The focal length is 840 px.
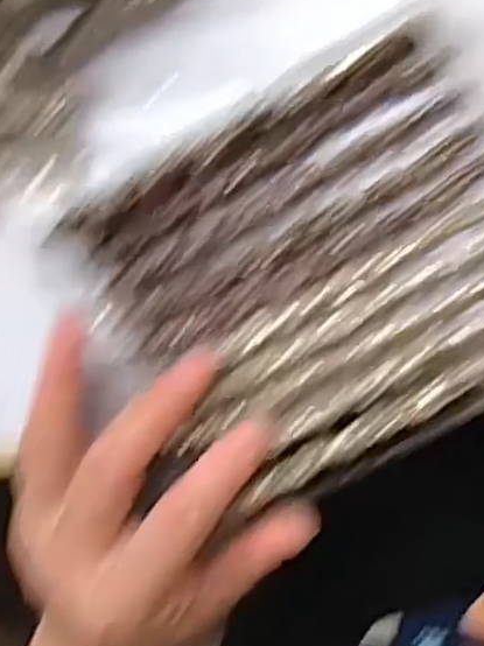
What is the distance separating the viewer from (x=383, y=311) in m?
0.309

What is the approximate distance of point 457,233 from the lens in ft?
0.991

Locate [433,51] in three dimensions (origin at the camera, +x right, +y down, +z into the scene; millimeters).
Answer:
(69, -98, 294)

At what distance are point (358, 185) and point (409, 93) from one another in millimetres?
38

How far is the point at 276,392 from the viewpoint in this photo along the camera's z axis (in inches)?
12.24

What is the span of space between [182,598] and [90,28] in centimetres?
21.2

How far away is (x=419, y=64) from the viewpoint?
0.968 feet

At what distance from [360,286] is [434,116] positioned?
6.8 cm

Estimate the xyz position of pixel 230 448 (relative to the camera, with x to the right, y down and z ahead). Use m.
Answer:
(-0.003, 0.045, 0.306)

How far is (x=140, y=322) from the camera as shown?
0.326m

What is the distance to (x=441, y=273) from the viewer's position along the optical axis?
0.304 metres

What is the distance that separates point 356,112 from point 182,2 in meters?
0.076

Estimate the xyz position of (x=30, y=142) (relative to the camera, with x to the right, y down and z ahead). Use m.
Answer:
(-0.078, -0.068, 0.320)

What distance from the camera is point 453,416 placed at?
0.303 m

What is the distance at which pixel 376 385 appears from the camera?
30.6 cm

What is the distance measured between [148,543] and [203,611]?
4.4 centimetres

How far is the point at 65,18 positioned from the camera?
11.96 inches
